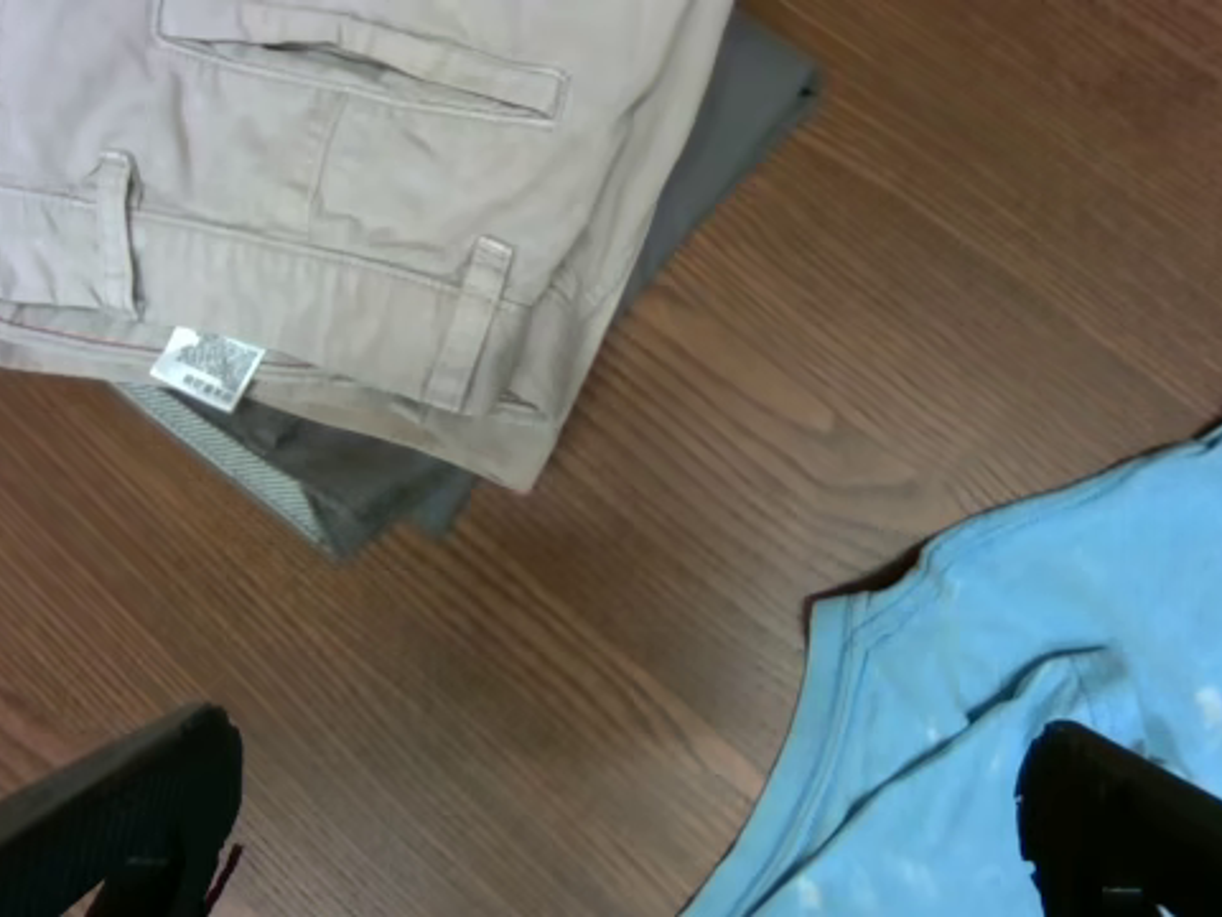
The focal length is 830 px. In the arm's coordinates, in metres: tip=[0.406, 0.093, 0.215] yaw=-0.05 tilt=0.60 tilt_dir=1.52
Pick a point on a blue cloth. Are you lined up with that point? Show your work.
Blue cloth: pixel (1190, 607)
Going straight down, the gripper lands at: (635, 634)
Error right in the image ≈ 0.208 m
Error up in the image ≈ 0.011 m
Image right, in the arm's axes = (cos(yaw), sin(yaw)) = (cos(-0.05), sin(-0.05)) = (0.999, -0.050)
Image up, in the arm's axes = (-sin(yaw), cos(yaw)) = (0.050, 0.999)
Move = error right × image right + error up × image up = 0.208 × (0.999, -0.050) + 0.011 × (0.050, 0.999) = (0.208, 0.001) m
Target = tip + move = (0.406, 0.093) + (0.208, 0.001) = (0.614, 0.094) m
Distance to move = √(0.208² + 0.001²) = 0.208 m
Lined up (within 0.02 m)? 0.208 ≥ 0.02, so no
